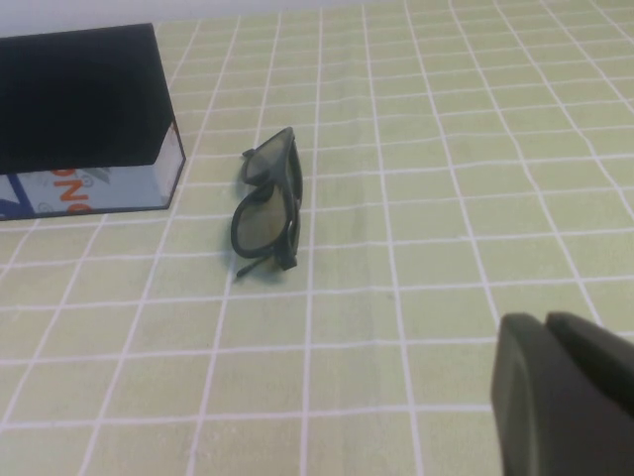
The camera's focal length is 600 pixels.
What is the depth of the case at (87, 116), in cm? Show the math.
True span ≈ 12.1 cm
Endpoints: (81, 30), (94, 213)
Apparent span = √((94 - 81)² + (213 - 30)²) = 183 px
Depth = focal length · true span / apparent span = 600 · 12.1 / 183 = 39.7 cm
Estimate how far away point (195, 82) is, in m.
0.575
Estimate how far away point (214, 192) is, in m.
0.424
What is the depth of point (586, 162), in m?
0.394
